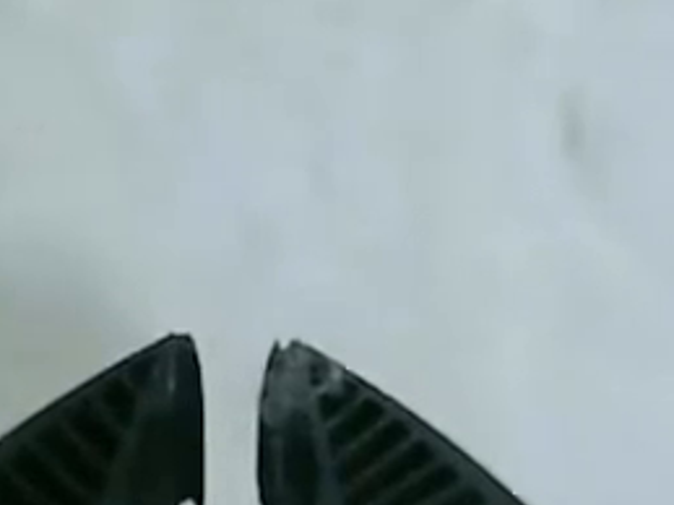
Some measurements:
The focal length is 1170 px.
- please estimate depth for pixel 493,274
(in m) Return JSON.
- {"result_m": 0.187}
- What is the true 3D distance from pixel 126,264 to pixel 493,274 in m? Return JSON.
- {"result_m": 0.058}
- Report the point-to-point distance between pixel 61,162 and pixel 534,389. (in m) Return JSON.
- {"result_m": 0.082}
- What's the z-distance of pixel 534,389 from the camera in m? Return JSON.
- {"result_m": 0.189}
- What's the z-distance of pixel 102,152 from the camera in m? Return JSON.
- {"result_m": 0.172}
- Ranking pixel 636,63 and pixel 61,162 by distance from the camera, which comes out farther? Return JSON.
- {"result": "pixel 636,63"}
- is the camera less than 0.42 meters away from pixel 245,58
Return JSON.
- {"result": true}
